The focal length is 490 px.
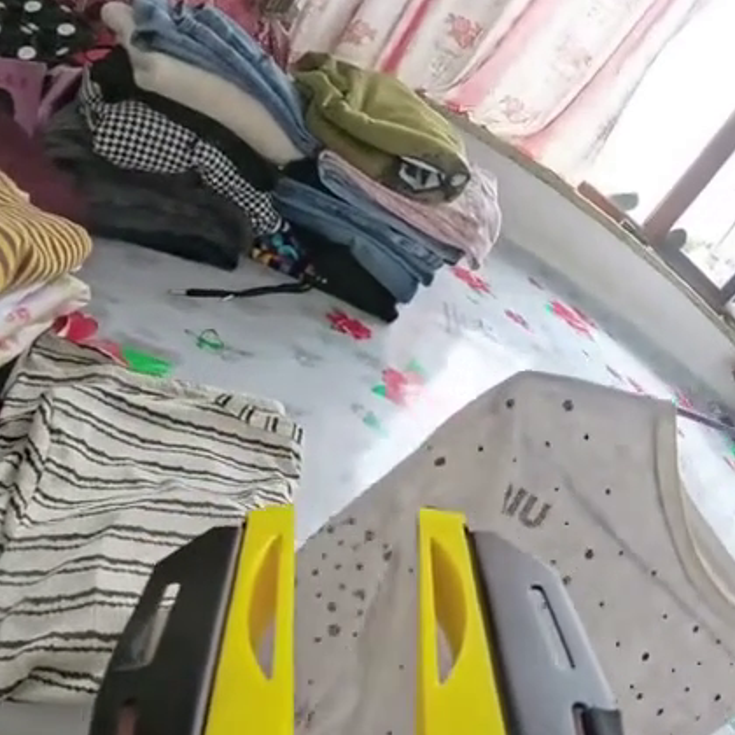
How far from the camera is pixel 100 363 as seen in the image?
0.522 m

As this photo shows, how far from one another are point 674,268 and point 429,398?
195.4 centimetres

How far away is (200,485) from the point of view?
459 mm

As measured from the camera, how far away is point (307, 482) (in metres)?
0.562

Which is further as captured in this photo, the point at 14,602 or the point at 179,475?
the point at 179,475

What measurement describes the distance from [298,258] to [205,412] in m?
0.506

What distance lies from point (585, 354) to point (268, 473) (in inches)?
53.17

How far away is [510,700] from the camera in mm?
63

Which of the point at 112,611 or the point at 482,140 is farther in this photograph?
the point at 482,140

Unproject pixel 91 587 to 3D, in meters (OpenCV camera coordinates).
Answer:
(-0.193, 0.140, 0.284)

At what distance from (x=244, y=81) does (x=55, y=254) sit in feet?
1.551

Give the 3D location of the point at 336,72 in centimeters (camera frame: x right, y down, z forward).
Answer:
(-5.5, -54.2, 84.2)

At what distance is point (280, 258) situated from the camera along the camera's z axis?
96.1 cm

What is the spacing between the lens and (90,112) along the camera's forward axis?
2.291 ft

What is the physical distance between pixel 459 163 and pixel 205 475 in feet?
2.245

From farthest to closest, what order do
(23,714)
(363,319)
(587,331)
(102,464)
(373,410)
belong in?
(587,331)
(363,319)
(373,410)
(102,464)
(23,714)

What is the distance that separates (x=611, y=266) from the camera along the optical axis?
2050 millimetres

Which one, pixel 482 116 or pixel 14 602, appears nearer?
pixel 14 602

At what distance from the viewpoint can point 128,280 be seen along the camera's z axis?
72.1 cm

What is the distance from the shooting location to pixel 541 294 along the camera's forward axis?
72.12 inches

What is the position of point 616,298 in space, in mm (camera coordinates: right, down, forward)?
(1116, -363, 2110)

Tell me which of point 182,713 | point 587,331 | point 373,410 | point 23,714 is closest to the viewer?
point 182,713

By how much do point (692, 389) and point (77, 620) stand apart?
2619 millimetres
